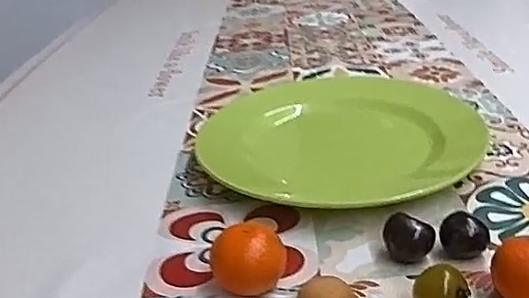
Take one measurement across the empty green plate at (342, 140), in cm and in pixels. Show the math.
True size ≈ 22.0 cm
Edge pixels: (194, 141), (490, 141)
Size in the image = 490 - 194 = 296 px
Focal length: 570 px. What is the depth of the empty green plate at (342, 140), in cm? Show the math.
Depth = focal length × true size / size in the image = 570 × 22.0 / 296 = 42.4 cm
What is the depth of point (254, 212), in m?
0.37
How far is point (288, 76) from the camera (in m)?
0.60
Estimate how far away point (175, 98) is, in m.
0.57
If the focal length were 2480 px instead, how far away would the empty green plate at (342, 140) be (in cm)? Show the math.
Depth = focal length × true size / size in the image = 2480 × 22.0 / 296 = 184.3 cm
